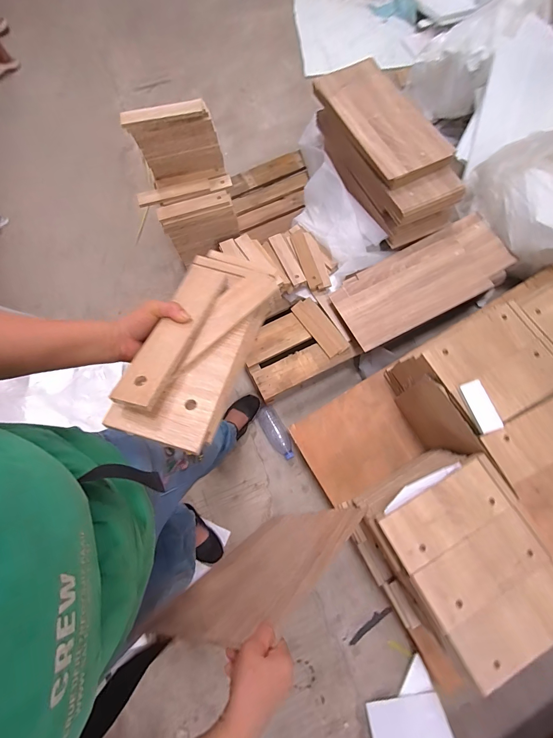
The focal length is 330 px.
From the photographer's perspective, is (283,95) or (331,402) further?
(283,95)

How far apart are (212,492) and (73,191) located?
1.493 metres

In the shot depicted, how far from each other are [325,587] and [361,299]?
0.954 metres

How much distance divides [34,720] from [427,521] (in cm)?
75.0

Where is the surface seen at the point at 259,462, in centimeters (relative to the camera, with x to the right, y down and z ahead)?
(-5.8, 32.8, 117.0)

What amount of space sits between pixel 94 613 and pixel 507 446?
86.5cm

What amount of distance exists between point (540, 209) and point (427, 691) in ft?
4.767

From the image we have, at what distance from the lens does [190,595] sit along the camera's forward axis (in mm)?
580

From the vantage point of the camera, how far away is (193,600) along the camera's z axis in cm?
56.4

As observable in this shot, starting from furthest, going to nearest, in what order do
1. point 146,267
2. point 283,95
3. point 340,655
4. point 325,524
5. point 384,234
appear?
1. point 283,95
2. point 146,267
3. point 384,234
4. point 340,655
5. point 325,524

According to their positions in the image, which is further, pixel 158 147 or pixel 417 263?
pixel 417 263

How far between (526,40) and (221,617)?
6.704 feet

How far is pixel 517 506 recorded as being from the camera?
2.451 feet

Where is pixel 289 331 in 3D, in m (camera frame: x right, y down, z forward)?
(0.045, -0.135, 1.190)

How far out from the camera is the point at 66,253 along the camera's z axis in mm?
1512

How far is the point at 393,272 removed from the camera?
1172 mm

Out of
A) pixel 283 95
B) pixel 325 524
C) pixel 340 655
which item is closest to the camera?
pixel 325 524

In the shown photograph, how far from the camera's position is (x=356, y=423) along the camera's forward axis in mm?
1094

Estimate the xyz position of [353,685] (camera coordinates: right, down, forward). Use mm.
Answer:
(224, 924, 975)

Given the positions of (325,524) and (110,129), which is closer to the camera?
(325,524)

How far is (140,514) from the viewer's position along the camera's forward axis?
0.428 metres

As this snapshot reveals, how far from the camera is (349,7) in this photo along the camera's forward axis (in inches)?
70.11

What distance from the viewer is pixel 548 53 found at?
1.266m
